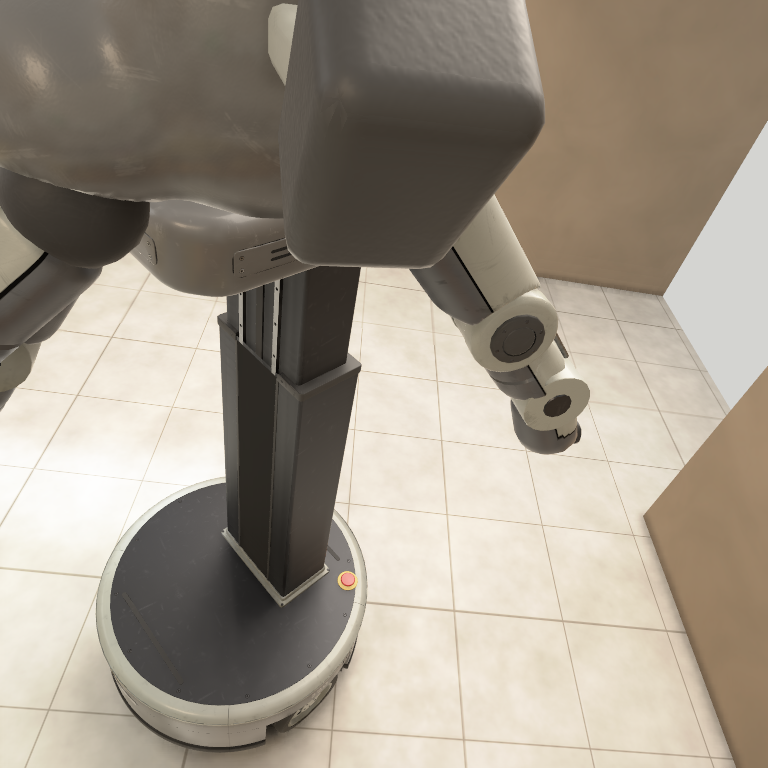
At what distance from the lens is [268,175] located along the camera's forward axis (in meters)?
0.09

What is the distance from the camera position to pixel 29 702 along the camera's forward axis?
128.5cm

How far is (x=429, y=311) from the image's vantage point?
2660 mm

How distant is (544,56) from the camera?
234.6cm

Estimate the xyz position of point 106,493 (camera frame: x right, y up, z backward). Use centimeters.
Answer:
(-82.8, -32.7, -169.8)

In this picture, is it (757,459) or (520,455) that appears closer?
(757,459)

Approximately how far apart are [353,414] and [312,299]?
136.9 cm

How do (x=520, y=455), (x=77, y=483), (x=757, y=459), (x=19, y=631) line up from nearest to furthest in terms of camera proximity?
1. (x=19, y=631)
2. (x=757, y=459)
3. (x=77, y=483)
4. (x=520, y=455)

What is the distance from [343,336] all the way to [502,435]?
4.645 ft

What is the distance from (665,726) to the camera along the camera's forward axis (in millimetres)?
1473

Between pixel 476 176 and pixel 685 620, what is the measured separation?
199.6 centimetres

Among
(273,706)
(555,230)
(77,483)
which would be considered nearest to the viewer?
(273,706)

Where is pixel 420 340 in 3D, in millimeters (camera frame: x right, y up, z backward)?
(160, 190, -2488)

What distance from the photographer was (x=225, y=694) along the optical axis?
1126 mm

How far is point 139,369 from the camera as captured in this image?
2087 millimetres

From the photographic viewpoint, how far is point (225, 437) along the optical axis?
3.704 ft

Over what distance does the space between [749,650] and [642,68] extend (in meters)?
2.20

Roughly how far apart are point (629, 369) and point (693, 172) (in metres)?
0.98

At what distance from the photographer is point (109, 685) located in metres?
1.33

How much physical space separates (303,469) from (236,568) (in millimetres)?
487

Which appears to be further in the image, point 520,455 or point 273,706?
point 520,455

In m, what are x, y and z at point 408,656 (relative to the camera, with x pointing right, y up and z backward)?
(0.064, -0.716, -1.496)
